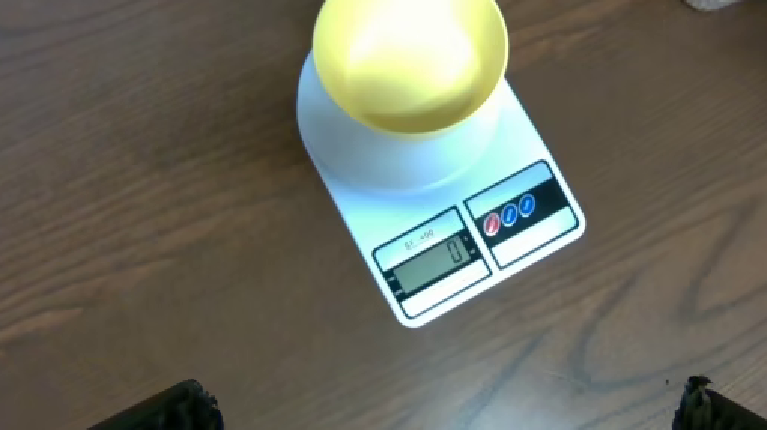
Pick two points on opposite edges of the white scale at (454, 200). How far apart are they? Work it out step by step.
Real size: about 15.0 cm
Opposite edges: (337, 206), (520, 106)
Size in the image = sqrt((520 - 337)^2 + (206 - 106)^2) = 209 px
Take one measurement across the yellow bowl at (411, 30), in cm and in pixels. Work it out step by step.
Real size: about 11.9 cm
Opposite edges: (313, 54), (507, 54)
Size in the image = 507 - 313 = 194 px
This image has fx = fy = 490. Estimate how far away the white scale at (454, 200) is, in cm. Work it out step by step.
Depth = focal length * real size / size in the image = 490 * 15.0 / 209 = 35.2 cm
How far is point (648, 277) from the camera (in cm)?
36.1
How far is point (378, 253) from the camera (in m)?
0.338
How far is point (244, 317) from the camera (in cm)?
34.9
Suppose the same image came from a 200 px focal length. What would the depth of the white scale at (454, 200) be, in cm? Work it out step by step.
Depth = focal length * real size / size in the image = 200 * 15.0 / 209 = 14.4 cm
